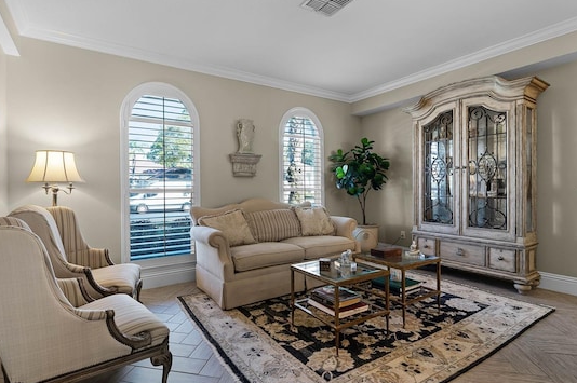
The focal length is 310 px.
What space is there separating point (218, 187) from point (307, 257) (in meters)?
1.56

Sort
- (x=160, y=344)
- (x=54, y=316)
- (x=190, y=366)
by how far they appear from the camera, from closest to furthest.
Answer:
(x=54, y=316)
(x=160, y=344)
(x=190, y=366)

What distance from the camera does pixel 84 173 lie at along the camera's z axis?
10.7 feet

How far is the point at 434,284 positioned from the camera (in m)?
3.76

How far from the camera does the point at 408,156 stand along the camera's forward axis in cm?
508

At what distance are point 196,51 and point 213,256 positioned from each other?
2.43 meters

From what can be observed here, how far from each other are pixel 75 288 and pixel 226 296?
132cm

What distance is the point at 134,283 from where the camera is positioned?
237 cm

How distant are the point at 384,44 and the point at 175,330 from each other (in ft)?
12.1

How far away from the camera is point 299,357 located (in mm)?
2112

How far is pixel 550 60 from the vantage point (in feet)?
11.5

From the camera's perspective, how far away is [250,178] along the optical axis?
4442 millimetres

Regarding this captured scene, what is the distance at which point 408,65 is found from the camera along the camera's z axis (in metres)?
4.25

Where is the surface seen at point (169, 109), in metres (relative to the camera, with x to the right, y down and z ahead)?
(-1.51, -1.03, 3.77)

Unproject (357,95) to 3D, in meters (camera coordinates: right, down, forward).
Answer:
(1.20, -1.70, 5.48)

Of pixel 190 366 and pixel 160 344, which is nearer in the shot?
pixel 160 344

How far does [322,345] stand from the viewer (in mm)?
2266

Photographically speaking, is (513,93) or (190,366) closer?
(190,366)

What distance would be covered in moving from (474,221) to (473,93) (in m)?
1.56

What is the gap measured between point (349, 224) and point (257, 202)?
1.29 metres

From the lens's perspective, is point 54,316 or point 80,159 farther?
point 80,159

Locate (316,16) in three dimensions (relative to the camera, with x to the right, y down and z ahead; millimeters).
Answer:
(258, -1693, 2972)

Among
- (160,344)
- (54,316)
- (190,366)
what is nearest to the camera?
(54,316)
